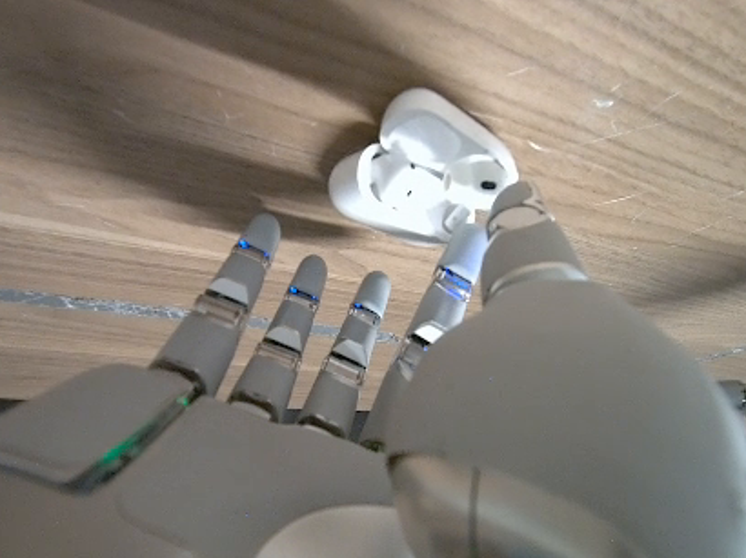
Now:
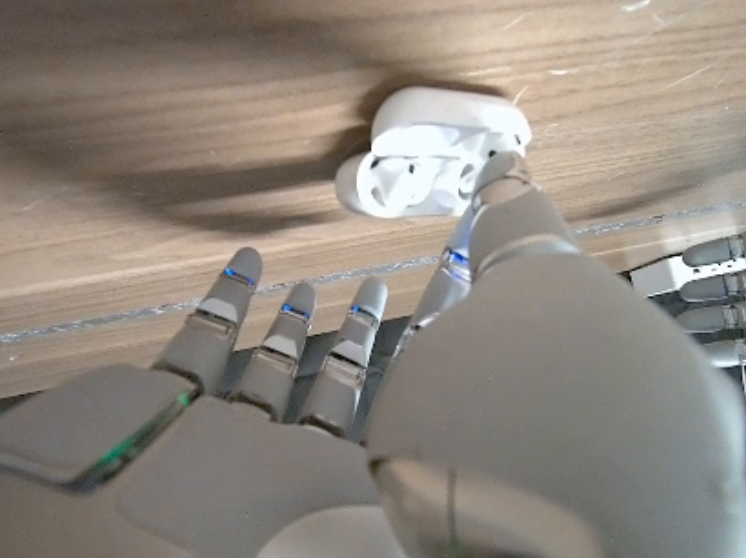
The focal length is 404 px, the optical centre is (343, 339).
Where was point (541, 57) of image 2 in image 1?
[527, 122]
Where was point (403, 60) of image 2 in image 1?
[425, 66]
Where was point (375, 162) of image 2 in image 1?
[378, 154]
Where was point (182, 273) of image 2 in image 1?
[118, 255]
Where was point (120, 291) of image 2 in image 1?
[36, 255]
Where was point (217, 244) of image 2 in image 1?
[174, 225]
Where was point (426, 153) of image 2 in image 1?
[426, 164]
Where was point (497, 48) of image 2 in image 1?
[499, 93]
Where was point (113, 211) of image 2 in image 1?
[79, 126]
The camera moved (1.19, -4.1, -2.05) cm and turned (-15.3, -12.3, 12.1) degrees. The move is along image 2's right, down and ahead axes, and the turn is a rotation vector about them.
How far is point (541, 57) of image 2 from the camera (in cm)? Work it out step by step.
Match in image 1: (527, 122)
Lens distortion: small, but non-square pixels can throw off triangulation
Depth by eye ≈ 12.6 cm
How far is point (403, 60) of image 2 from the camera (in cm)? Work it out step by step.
Match in image 1: (425, 66)
Lens distortion: small, but non-square pixels can throw off triangulation
Depth by eye ≈ 11.4 cm
